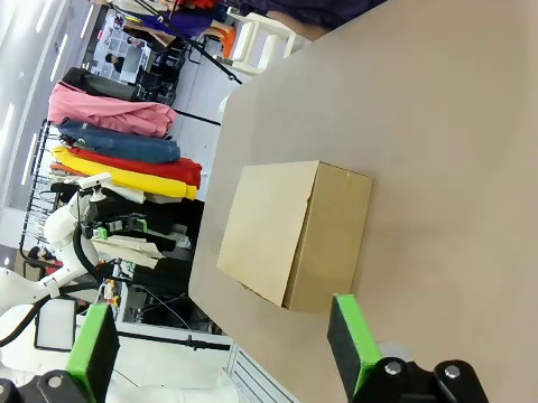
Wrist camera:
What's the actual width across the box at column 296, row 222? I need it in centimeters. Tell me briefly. That'd be about 17.8 cm.
